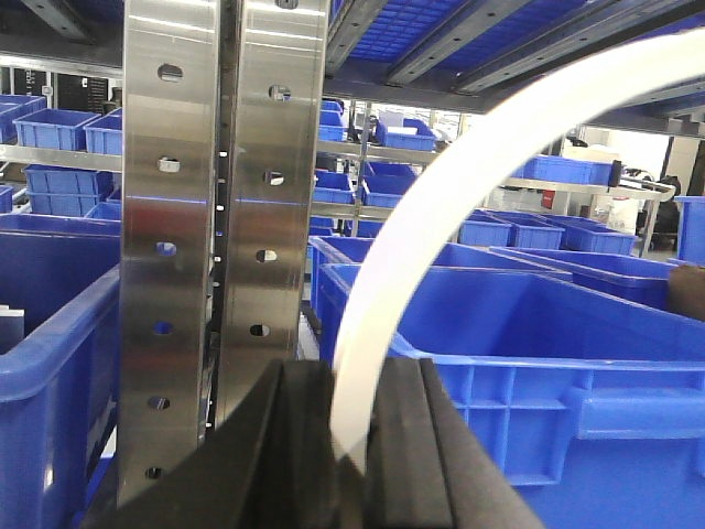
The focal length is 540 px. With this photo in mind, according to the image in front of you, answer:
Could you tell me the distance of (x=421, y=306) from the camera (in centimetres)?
75.6

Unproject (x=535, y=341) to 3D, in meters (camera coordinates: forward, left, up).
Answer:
(0.753, -0.266, -0.138)

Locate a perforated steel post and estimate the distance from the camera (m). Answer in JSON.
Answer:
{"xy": [206, 218], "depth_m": 0.301}

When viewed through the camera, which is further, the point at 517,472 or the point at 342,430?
the point at 517,472

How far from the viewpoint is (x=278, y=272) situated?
0.321 m

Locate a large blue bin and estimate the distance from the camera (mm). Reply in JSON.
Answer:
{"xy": [573, 365], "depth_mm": 337}

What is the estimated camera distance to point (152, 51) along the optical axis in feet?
0.903

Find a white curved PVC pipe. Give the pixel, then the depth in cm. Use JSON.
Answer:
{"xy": [463, 165], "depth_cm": 9.1}

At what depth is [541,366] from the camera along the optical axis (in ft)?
1.093

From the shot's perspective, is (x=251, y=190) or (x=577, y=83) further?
(x=251, y=190)

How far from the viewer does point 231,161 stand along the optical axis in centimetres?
30.2

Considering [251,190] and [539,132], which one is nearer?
[539,132]

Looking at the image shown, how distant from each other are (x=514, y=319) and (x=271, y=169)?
0.576 meters

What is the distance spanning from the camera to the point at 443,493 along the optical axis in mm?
72

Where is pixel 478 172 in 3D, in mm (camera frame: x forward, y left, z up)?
(89, -22, 11)

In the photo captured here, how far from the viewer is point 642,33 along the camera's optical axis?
26.23 inches

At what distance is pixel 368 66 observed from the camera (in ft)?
3.040

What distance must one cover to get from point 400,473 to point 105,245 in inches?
25.99

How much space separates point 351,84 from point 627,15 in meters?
0.457

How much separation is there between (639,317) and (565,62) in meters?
0.425
